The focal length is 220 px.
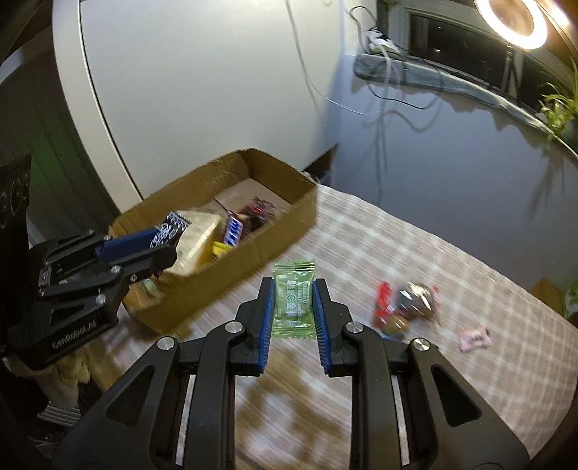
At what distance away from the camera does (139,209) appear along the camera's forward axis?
10.66 inches

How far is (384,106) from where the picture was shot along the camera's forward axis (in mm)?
544

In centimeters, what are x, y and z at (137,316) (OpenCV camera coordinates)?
(-14.9, 8.6, 16.5)

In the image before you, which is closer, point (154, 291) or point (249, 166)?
point (154, 291)

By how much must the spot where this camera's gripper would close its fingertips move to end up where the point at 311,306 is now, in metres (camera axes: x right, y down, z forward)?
(0.010, 0.006, -0.014)

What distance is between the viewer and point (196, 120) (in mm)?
302

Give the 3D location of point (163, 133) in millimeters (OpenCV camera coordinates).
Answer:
(-188, -139, 267)

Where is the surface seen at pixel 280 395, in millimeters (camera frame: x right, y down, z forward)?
(-10, 154, 162)

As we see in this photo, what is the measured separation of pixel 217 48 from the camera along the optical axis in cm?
25.4

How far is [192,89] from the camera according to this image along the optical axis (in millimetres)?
267

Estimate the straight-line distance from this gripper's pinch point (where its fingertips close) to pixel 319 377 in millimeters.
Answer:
117

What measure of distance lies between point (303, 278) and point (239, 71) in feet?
1.22

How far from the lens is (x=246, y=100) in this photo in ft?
1.19

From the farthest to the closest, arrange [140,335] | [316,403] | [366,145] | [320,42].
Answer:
[366,145]
[320,42]
[140,335]
[316,403]

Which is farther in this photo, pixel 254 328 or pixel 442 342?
pixel 442 342

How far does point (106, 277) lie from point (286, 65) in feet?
1.59

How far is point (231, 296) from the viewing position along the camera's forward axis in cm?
23.8

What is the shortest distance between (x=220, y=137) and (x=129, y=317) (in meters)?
0.32

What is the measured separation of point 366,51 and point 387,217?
0.64 metres

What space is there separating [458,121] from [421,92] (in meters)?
0.13

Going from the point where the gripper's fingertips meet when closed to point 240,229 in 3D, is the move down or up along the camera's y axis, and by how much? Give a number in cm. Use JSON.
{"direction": "up", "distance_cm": 3.5}

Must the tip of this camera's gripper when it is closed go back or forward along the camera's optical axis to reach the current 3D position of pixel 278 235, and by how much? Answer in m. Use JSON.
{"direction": "forward", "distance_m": 0.119}

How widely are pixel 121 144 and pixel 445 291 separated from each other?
460mm

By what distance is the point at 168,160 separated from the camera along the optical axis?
29.6 centimetres

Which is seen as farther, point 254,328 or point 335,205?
point 335,205

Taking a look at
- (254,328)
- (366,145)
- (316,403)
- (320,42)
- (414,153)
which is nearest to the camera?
(254,328)

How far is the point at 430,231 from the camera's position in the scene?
685 mm
